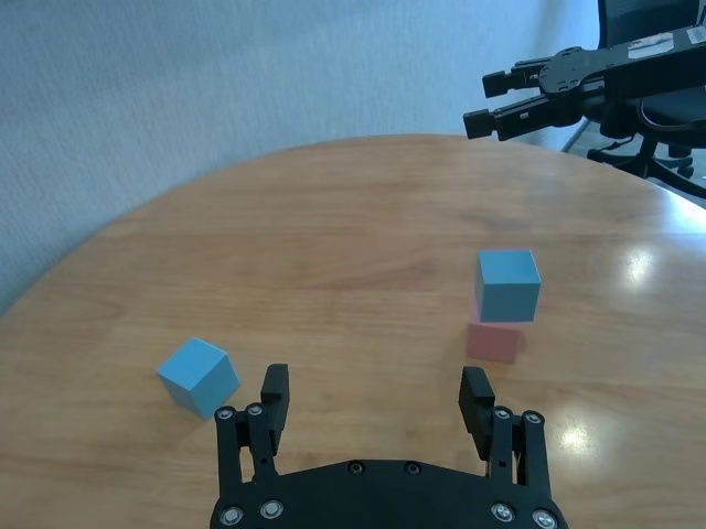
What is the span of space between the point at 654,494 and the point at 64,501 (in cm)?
28.9

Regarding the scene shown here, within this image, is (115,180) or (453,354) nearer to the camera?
(453,354)

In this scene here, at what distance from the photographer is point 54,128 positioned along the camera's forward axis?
399mm

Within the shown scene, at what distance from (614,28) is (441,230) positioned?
154.2 centimetres

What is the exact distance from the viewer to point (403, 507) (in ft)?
0.338

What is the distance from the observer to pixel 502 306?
0.239 meters

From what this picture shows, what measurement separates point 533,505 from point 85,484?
0.232 meters

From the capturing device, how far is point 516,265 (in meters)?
0.241

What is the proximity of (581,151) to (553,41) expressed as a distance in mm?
816

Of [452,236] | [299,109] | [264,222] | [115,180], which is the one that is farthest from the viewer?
[299,109]

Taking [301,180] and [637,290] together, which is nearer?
[637,290]

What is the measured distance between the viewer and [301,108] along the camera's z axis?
64.1 centimetres

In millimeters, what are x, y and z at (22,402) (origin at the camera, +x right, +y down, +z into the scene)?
(-212, 87, 279)

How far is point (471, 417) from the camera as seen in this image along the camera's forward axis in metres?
0.154

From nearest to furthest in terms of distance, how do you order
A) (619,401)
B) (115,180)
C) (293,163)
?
(619,401)
(115,180)
(293,163)

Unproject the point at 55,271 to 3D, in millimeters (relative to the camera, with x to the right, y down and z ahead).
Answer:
(-271, 2, 397)

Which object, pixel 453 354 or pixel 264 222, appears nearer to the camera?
pixel 453 354

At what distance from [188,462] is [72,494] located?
0.198 ft

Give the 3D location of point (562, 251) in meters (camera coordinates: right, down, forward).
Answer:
(0.169, -0.014, 0.340)

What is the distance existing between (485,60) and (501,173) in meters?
0.795

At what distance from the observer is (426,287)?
0.325 meters

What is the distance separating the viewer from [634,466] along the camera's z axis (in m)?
0.206

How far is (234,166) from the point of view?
54.0cm
